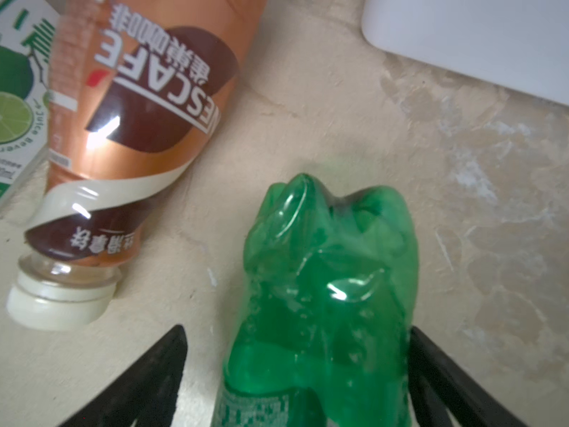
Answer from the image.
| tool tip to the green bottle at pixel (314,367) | 2.6 centimetres |
